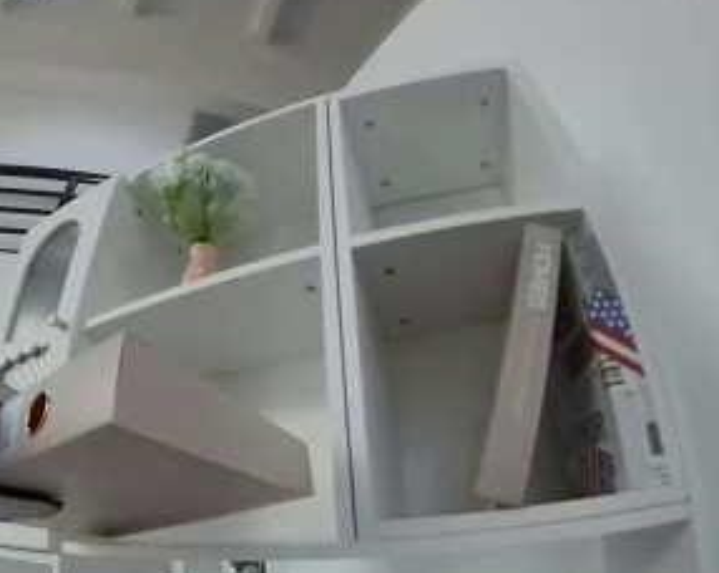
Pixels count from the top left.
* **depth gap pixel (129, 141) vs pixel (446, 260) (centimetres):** 244.6
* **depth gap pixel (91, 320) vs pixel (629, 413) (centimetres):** 23.8
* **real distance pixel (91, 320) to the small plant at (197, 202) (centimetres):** 24.3
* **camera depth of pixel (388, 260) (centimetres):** 44.8
